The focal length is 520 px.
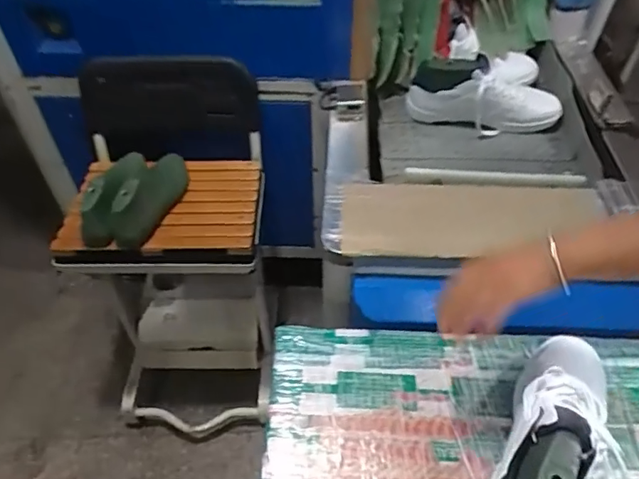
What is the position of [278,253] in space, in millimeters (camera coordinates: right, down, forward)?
(-124, 42, 1565)

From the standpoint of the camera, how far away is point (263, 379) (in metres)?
1.427

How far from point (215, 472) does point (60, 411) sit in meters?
0.542

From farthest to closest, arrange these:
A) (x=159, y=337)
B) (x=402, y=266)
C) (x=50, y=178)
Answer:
(x=159, y=337) → (x=50, y=178) → (x=402, y=266)

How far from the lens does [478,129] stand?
3.465 feet

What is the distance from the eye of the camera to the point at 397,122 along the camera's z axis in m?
1.142

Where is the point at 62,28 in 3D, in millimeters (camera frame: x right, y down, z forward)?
(-541, -444, 1088)

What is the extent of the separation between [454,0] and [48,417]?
1.565 metres

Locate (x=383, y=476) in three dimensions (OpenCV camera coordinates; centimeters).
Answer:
(7.9, 29.4, 64.1)

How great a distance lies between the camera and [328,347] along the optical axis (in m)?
0.761

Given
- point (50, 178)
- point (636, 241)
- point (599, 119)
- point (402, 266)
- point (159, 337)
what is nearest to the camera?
point (636, 241)

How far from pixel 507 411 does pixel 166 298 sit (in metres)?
0.954

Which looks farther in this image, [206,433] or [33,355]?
[33,355]

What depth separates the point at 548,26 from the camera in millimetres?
1148

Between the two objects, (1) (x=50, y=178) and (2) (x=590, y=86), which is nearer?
(2) (x=590, y=86)

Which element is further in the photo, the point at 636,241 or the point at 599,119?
the point at 599,119

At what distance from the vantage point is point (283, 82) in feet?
3.753

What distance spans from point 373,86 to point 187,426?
0.993 m

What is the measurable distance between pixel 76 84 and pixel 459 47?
2.707 ft

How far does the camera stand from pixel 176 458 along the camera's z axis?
135.3 cm

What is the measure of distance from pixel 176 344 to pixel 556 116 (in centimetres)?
106.1

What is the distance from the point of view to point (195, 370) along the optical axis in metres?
1.426

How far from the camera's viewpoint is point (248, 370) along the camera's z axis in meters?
1.429
